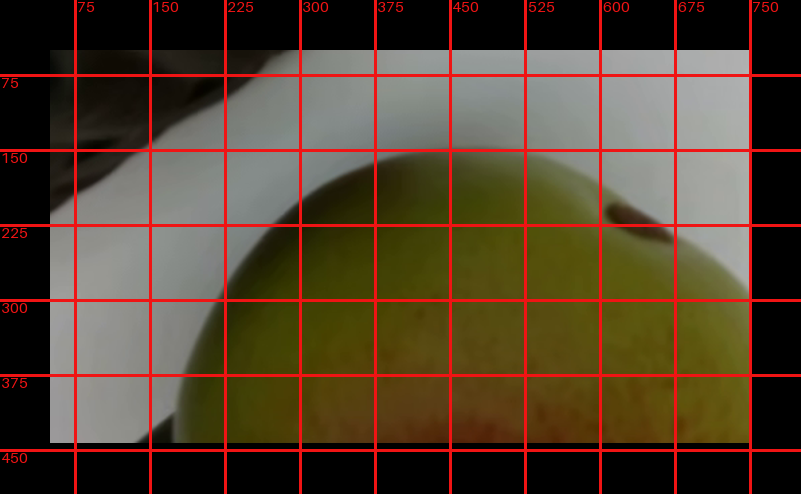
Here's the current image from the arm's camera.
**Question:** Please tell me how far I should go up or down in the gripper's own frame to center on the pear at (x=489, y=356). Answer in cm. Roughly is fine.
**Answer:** Looking through the wrist camera, the vertical separation between the gripper's forward line and the pear at (x=489, y=356) is 4 centimeters up.

